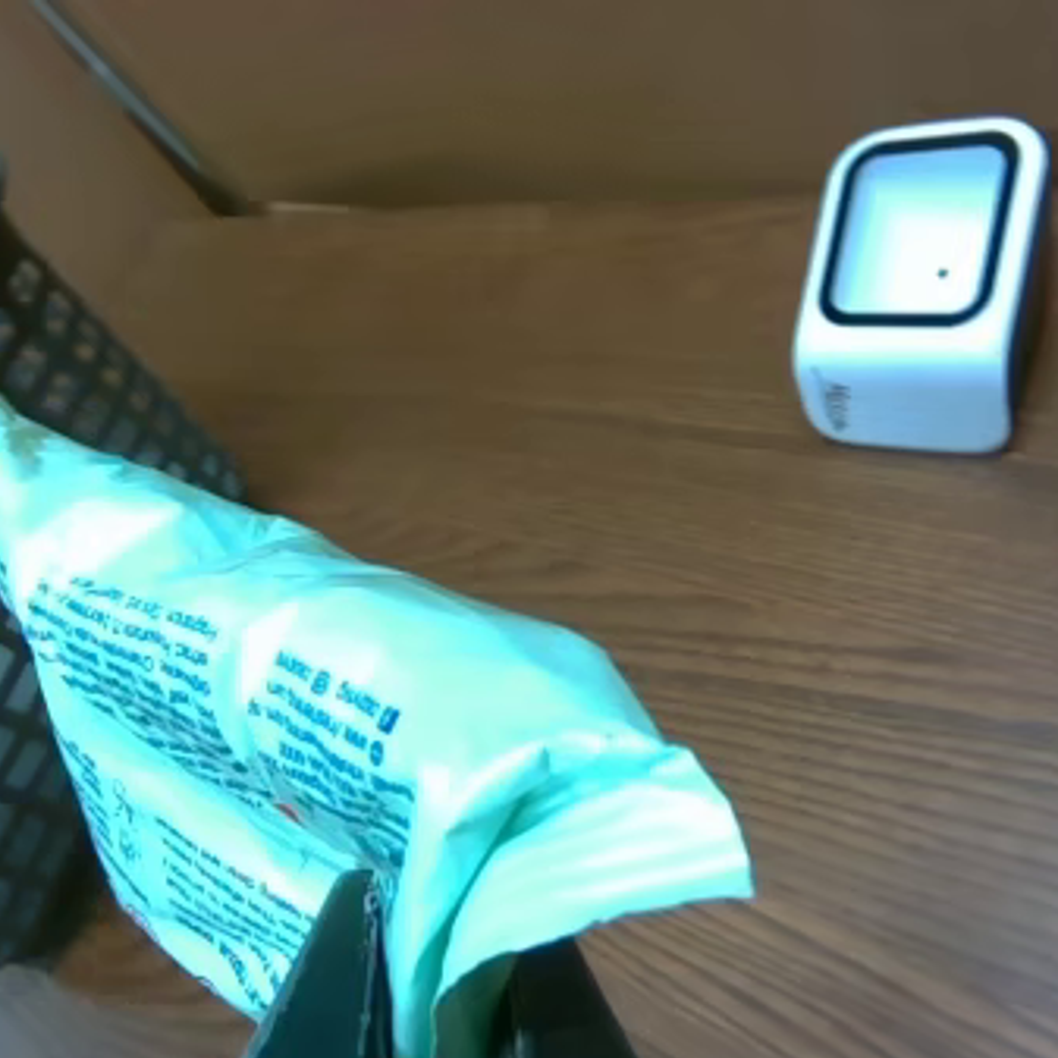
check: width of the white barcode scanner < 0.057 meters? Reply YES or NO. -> NO
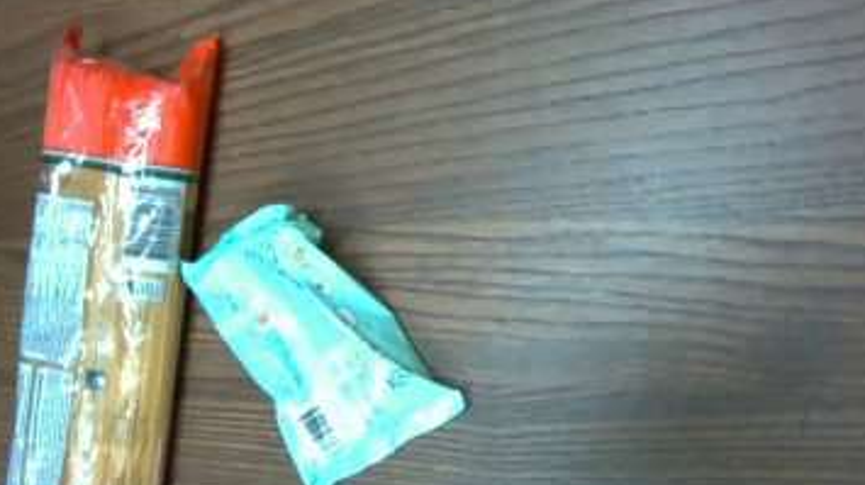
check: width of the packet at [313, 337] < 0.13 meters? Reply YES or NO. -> YES
